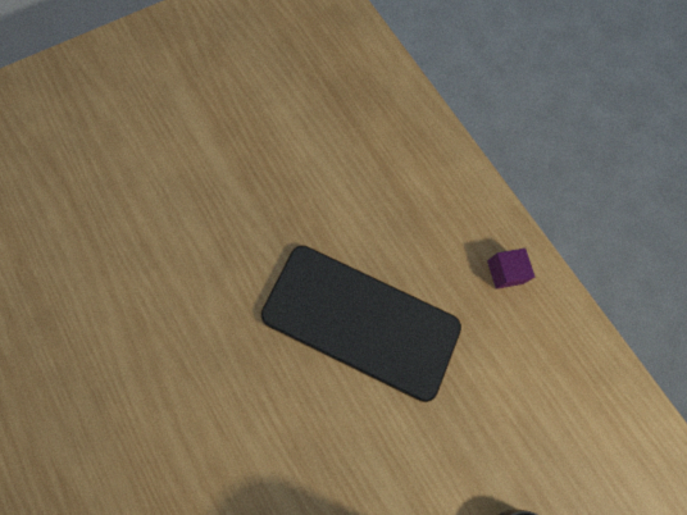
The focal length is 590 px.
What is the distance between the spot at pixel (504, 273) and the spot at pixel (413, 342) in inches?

3.7

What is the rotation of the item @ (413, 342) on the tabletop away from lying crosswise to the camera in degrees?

24

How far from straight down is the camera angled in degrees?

17

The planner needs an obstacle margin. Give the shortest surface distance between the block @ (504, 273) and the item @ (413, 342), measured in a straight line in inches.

1.8

